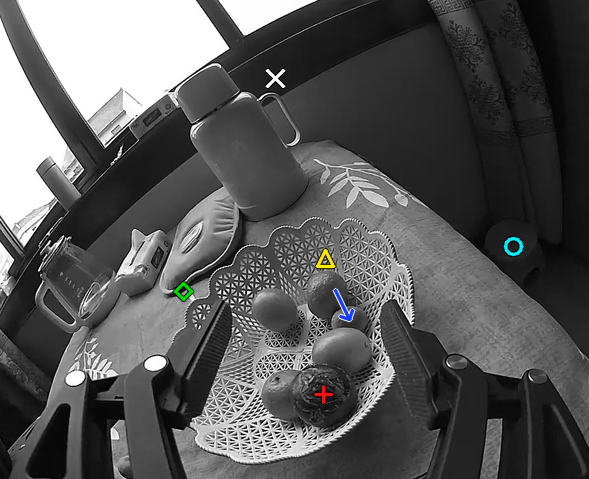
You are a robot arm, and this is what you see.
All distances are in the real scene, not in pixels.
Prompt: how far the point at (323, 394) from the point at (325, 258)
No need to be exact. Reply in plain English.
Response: ~14 cm

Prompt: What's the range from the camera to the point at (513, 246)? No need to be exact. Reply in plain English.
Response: The camera is 77 cm from the point at (513, 246).

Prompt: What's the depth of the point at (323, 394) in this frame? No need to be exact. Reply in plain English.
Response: About 16 cm.

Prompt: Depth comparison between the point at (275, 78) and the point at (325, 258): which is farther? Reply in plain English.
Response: The more distant is the point at (275, 78).

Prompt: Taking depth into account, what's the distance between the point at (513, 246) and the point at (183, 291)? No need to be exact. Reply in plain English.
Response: Straight line: 95 cm.

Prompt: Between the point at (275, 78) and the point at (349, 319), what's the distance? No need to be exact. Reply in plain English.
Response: Somewhere around 59 cm.

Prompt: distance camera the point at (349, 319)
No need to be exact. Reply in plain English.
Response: 21 cm.

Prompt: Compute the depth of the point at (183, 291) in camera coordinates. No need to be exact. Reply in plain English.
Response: About 42 cm.

